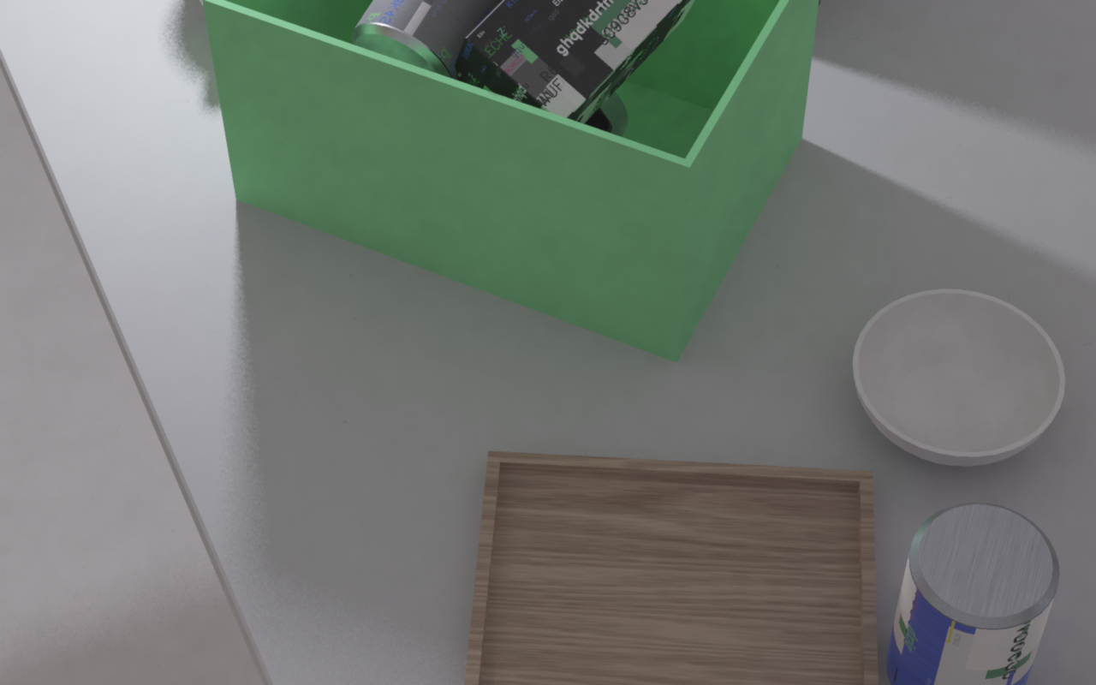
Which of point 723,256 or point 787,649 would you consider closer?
point 787,649

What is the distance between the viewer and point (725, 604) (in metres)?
1.235

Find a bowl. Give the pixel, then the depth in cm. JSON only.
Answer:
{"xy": [957, 377], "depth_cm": 132.8}

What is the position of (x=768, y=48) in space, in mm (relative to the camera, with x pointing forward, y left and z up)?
(1279, -124, 165)

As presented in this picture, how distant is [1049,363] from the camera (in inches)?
51.14

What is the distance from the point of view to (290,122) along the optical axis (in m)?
1.336

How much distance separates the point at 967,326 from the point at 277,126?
0.422 m

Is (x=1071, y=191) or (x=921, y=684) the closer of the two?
(x=921, y=684)

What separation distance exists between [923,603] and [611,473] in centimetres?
22.6

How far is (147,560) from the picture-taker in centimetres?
220.5

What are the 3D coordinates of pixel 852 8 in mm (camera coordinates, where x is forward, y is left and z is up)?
(1524, -204, 223)

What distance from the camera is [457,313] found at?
1.364m

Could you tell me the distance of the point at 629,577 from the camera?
1.245 metres

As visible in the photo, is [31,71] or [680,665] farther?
[31,71]

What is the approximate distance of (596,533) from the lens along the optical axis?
1.263 m

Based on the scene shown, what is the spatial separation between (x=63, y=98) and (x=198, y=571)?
815mm

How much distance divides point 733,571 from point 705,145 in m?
0.234

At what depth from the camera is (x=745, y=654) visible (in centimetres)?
121.5
